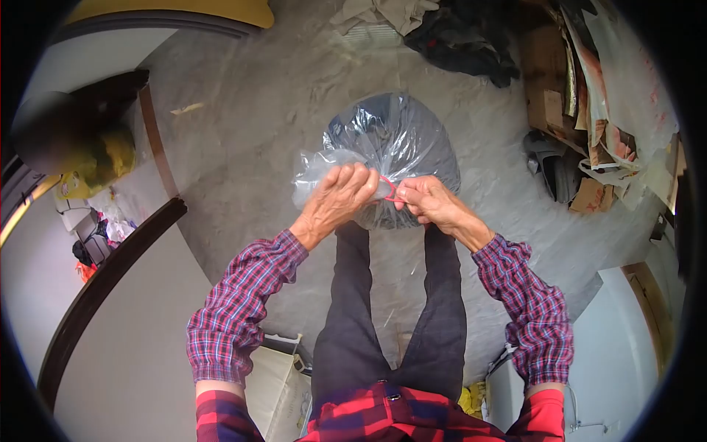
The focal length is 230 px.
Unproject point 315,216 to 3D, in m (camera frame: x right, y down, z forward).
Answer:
(-0.043, -0.015, 0.331)

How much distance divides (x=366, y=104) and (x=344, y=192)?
0.452 feet

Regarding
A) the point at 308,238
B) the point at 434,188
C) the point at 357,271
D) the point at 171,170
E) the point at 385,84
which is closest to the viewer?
the point at 434,188

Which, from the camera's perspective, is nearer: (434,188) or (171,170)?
(434,188)

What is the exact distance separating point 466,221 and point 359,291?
0.34 metres

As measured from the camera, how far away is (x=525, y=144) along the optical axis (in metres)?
0.60

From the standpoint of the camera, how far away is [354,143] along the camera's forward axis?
31.5 cm

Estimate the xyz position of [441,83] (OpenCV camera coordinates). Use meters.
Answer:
(0.319, -0.477, 0.596)

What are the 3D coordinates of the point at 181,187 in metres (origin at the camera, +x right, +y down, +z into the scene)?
(-0.918, -0.224, 1.025)

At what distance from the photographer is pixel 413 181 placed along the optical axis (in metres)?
0.31

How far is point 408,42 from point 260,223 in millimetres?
1006

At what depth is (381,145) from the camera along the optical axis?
31.3 centimetres

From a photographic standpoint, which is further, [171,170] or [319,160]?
[171,170]

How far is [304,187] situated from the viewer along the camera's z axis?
1.060ft

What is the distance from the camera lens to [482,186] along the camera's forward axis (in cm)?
76.4

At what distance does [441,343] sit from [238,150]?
99.8 centimetres

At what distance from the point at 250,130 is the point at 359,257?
2.186 feet

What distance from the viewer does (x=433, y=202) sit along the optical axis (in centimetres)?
27.2

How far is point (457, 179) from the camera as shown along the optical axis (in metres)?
0.35

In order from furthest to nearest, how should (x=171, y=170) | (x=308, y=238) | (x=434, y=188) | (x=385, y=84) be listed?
(x=171, y=170) → (x=385, y=84) → (x=308, y=238) → (x=434, y=188)

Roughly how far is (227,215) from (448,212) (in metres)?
1.11

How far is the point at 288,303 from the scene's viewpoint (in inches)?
55.89

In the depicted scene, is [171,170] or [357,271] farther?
[171,170]
